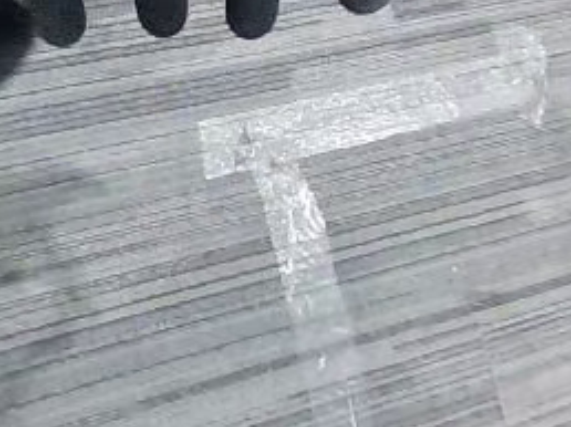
**Question:** Which is further off, pixel (558, 275) or pixel (180, 308)?
**Answer:** pixel (558, 275)

**Question:** Could you work out the distance between pixel (251, 417) and pixel (111, 118), in centimetres?
**Answer:** 28.7

**Question:** Give an estimate of the distance between pixel (180, 308) and pixel (63, 266). Use centimetres.
**Answer:** 10.9

**Question:** Pixel (251, 417) is how far from the camera, in centimetres?
**Answer:** 63.1

